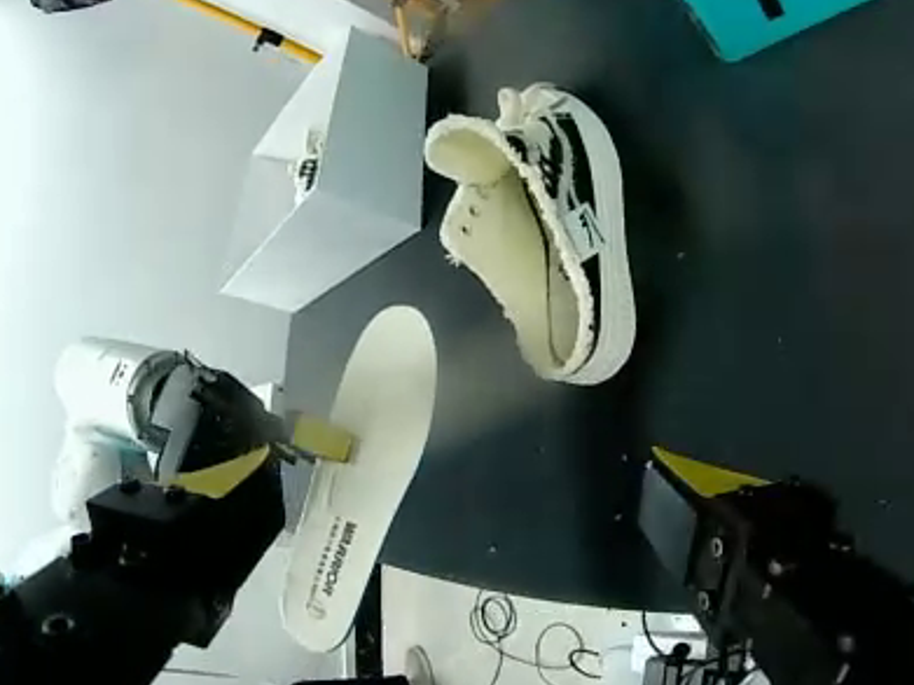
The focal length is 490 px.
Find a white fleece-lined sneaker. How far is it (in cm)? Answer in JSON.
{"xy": [548, 181], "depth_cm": 31.6}
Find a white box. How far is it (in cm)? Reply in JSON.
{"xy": [293, 246], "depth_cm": 61.0}
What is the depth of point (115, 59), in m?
1.413
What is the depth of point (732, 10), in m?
0.265
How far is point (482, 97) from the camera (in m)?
0.558
